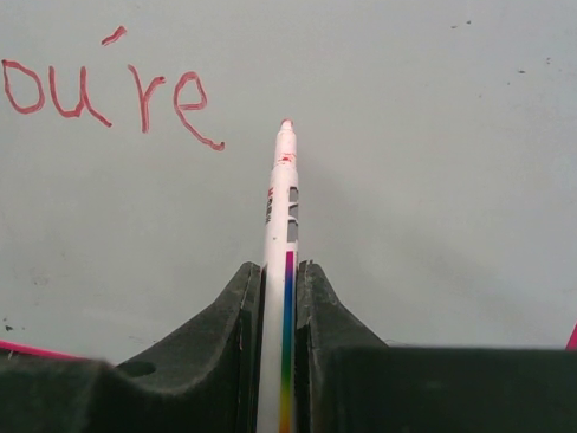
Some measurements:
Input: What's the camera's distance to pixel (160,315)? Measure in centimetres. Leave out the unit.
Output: 32.5
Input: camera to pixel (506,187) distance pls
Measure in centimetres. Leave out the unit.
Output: 26.6
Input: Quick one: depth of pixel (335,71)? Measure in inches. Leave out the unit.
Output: 9.8
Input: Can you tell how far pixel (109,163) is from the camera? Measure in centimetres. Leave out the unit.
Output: 28.2
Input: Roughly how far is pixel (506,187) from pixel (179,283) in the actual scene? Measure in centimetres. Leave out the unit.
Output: 19.5
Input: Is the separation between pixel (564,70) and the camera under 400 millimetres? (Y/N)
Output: Y
